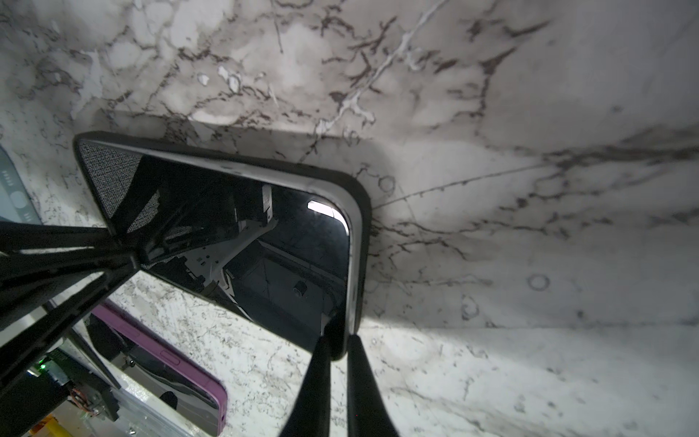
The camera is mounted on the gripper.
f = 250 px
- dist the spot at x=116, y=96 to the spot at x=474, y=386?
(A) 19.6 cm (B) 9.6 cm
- (A) 19.6 cm
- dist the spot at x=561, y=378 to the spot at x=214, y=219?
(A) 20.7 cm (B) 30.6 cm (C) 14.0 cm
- (C) 14.0 cm
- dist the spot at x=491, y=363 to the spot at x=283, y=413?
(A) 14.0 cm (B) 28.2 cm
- (A) 14.0 cm
